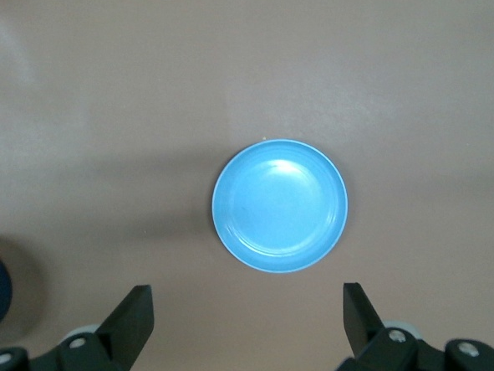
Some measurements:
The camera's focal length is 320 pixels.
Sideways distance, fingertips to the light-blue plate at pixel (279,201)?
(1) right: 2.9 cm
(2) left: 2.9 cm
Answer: 1
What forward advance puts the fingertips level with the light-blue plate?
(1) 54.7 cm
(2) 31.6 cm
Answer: 2
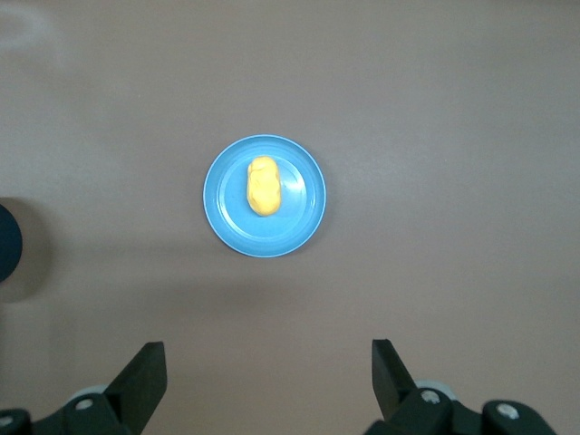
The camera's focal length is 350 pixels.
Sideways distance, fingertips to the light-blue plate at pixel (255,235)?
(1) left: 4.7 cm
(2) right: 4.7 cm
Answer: 1
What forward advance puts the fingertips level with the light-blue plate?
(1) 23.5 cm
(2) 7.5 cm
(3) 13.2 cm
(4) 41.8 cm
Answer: 4
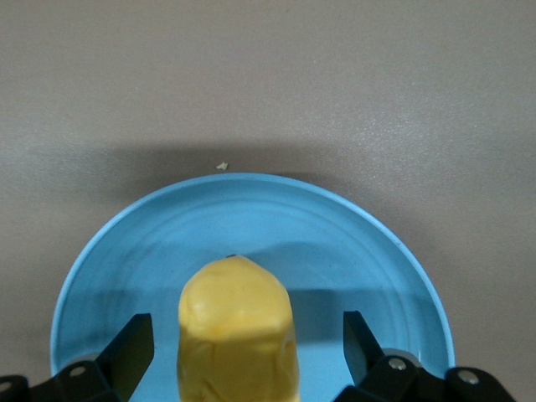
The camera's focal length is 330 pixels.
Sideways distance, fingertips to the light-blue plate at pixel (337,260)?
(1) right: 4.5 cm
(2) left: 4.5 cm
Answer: 1
